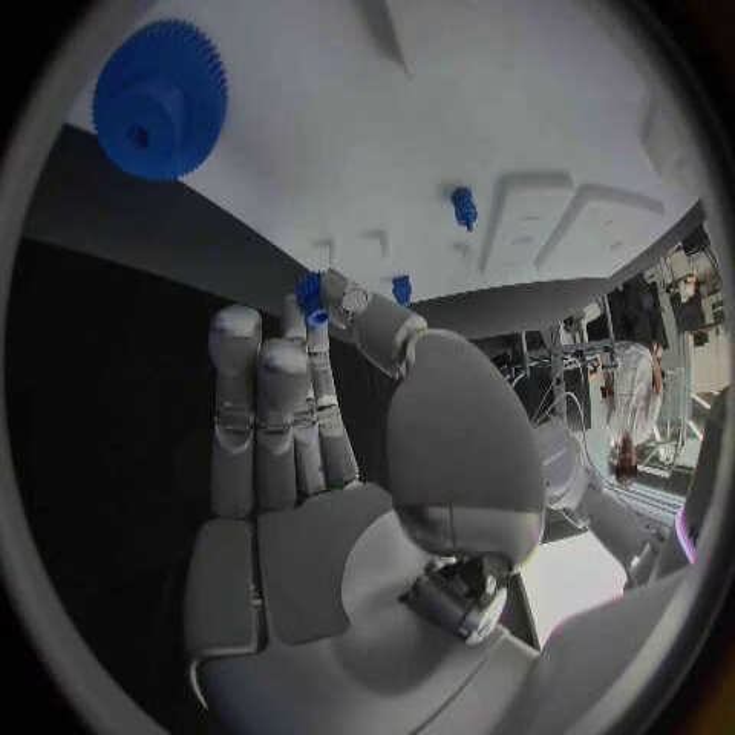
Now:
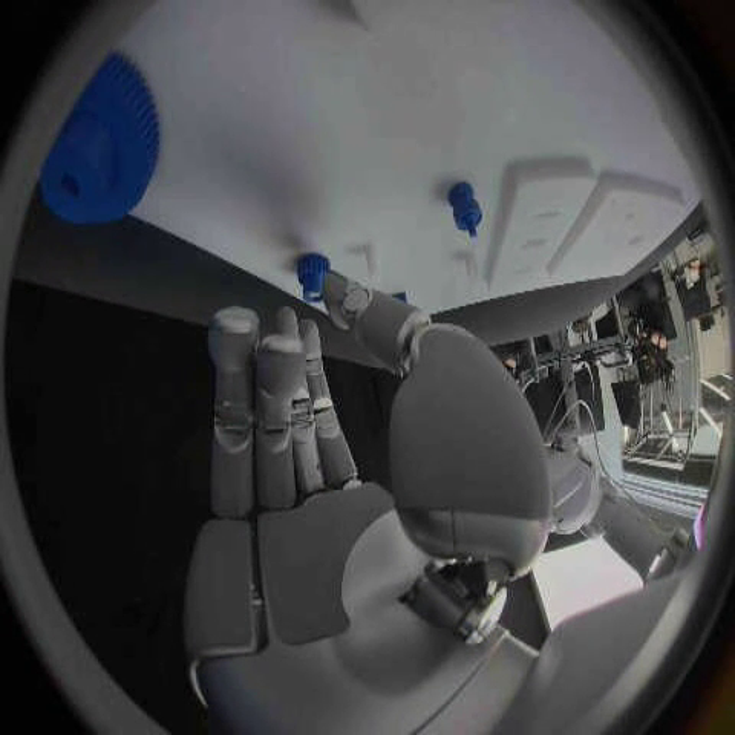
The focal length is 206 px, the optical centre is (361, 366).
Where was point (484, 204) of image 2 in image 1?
[479, 206]
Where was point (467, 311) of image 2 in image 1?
[463, 298]
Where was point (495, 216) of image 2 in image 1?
[488, 216]
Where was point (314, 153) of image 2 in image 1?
[351, 154]
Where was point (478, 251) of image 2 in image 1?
[474, 244]
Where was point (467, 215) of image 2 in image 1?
[465, 213]
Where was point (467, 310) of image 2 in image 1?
[463, 297]
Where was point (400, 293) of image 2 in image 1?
[404, 276]
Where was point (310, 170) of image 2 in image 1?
[345, 167]
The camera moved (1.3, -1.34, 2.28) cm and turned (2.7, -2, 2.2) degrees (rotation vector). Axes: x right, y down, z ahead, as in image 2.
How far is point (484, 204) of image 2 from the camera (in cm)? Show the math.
In image 1: (479, 206)
Lens distortion: too large to triangulate
Depth ≈ 8.9 cm
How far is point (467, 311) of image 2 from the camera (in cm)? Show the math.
In image 1: (463, 298)
Lens distortion: too large to triangulate
Depth ≈ 26.2 cm
